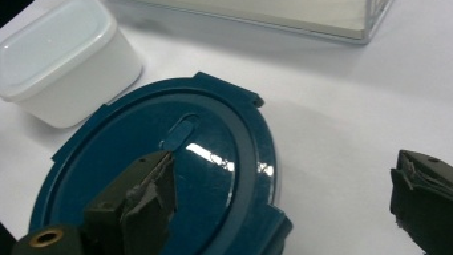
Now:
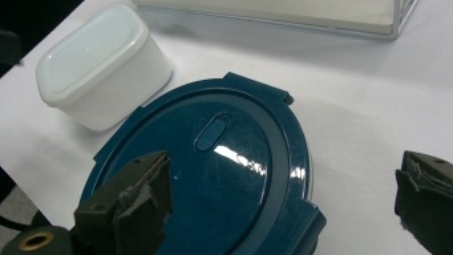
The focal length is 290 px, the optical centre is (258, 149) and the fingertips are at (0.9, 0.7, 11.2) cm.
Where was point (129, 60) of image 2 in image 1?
[96, 54]
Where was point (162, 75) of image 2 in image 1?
[131, 71]
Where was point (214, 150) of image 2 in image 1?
[181, 152]
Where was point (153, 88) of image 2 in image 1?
[121, 85]
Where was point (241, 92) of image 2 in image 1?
[210, 92]
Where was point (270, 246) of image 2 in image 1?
[235, 252]
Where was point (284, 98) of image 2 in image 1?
[254, 101]
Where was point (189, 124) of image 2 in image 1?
[156, 124]
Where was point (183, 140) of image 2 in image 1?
[150, 140]
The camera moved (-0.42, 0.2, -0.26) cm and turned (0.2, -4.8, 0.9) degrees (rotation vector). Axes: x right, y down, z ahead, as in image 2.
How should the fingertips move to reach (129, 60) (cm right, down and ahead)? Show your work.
In image 1: (96, 54)
Lens distortion: small
With the camera's turn undone = (96, 54) rotated by (-0.2, 4.8, -0.9) degrees = (125, 61)
Shift in x = 125 - 129 = -4 px, too small to triangulate
Depth ≈ 27.9 cm
Right of the camera ≈ -12.5 cm
Down from the camera ≈ -8.7 cm
From the fingertips = (right, down, depth) - fingertips = (-12.5, -8.7, 27.9) - (0.9, 0.7, 11.2) = (-13.4, -9.4, 16.7) cm
Would the fingertips close on that exact spot? no
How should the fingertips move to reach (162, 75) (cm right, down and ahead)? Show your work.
In image 1: (131, 71)
Lens distortion: small
With the camera's turn undone = (131, 71) rotated by (-0.2, 4.8, -0.9) degrees = (158, 76)
Shift in x = 158 - 162 = -4 px, too small to triangulate
Depth ≈ 31.5 cm
Right of the camera ≈ -10.5 cm
Down from the camera ≈ -8.2 cm
From the fingertips = (right, down, depth) - fingertips = (-10.5, -8.2, 31.5) - (0.9, 0.7, 11.2) = (-11.4, -8.9, 20.3) cm
Would the fingertips close on that exact spot? no
